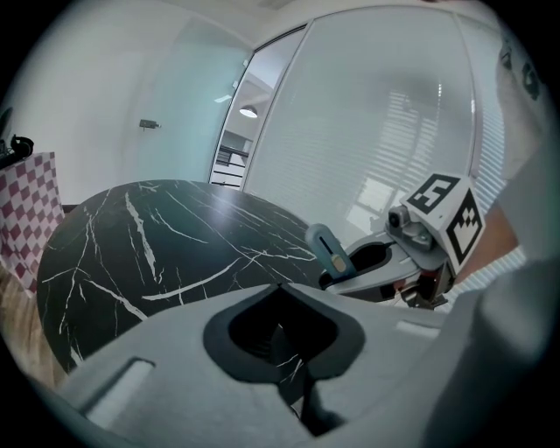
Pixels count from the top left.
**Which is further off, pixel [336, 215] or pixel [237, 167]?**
Pixel [237, 167]

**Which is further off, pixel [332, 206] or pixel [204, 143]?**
Pixel [204, 143]

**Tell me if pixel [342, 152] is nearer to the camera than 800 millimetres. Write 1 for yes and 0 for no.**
1

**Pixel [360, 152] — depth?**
474 millimetres

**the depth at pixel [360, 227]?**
505 millimetres

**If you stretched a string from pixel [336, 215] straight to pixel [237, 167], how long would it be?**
2183 millimetres

